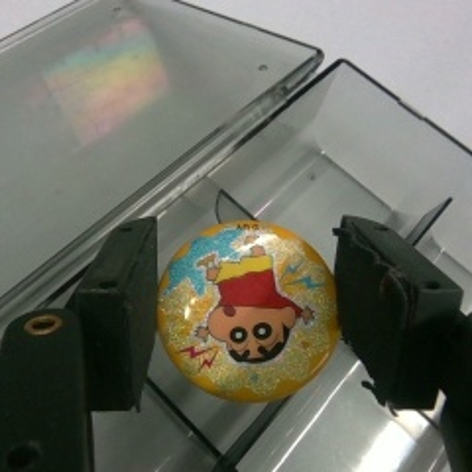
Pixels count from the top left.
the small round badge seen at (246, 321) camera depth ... 89 mm
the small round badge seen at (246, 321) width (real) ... 38 mm
